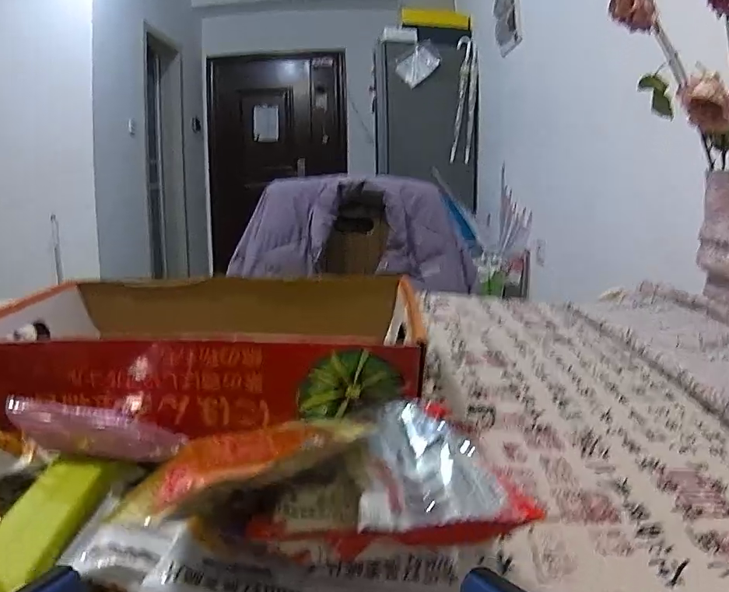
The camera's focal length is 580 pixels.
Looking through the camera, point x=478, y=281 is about 1.46 m away.
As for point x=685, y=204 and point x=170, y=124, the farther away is point x=170, y=124.
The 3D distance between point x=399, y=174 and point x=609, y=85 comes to 1.92 m.
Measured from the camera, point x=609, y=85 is 1.42 m away.
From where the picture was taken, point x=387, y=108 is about 3.22 m away.
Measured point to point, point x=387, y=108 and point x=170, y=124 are 1.81 m apart.
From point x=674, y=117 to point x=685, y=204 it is 0.20 m.
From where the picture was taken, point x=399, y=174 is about 3.28 m away.
